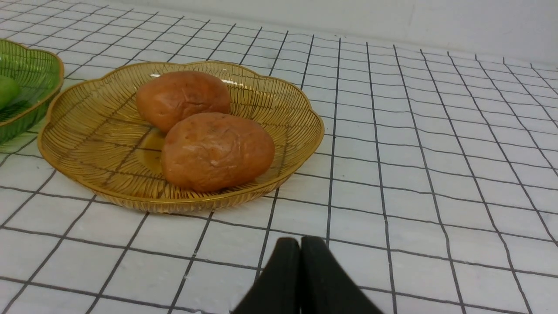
<question>Camera-wise, the potato located at <218, 155> or the green plate located at <32, 66>, which is closer?</question>
<answer>The potato</answer>
<question>Length of the potato located at <218, 155>? A rough figure will do.</question>
<answer>93 millimeters</answer>
<question>How wide is the potato located at <218, 155>, for grasping purposes? A rough figure will do.</question>
<answer>65 millimeters</answer>
